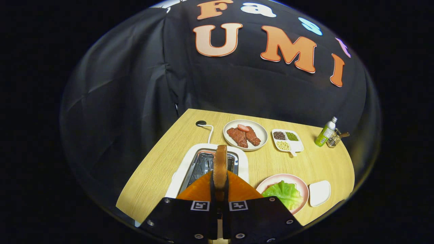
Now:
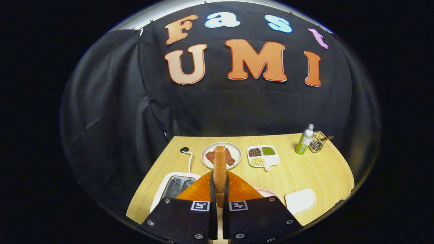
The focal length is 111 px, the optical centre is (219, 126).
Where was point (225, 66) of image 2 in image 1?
[258, 46]
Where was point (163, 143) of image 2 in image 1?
[172, 116]
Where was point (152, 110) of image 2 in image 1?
[167, 79]
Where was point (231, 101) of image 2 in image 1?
[258, 80]
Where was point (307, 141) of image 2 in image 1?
[329, 133]
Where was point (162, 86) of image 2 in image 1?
[182, 57]
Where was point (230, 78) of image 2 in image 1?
[262, 57]
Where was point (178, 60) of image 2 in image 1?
[208, 33]
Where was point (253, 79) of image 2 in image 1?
[284, 64]
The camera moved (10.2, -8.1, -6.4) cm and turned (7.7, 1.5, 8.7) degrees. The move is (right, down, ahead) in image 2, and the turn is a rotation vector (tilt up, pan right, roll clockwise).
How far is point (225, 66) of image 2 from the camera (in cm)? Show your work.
Match in image 1: (258, 46)
Lens distortion: too large to triangulate
Depth by eye: about 57.5 cm
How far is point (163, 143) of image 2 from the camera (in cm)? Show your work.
Match in image 1: (172, 116)
Lens distortion: too large to triangulate
Depth by eye: about 91.2 cm
